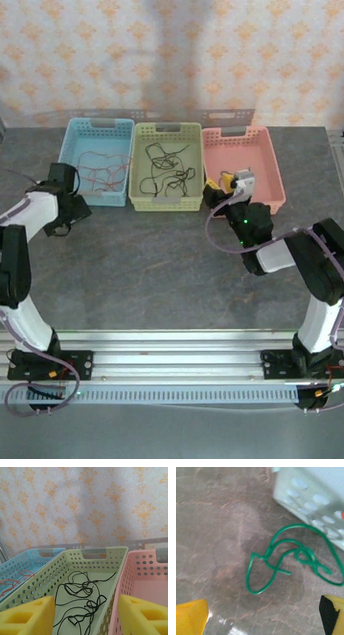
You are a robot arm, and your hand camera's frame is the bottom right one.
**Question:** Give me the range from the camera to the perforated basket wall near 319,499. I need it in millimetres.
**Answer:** 67 mm

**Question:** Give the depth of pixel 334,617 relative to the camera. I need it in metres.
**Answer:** 0.072 m

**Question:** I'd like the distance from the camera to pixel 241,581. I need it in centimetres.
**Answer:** 13.1 cm

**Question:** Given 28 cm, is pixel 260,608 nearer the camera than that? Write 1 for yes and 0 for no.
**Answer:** 1

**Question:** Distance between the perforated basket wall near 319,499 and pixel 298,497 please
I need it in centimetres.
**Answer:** 2.0 cm

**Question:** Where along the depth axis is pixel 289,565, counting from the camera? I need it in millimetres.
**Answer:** 131 mm

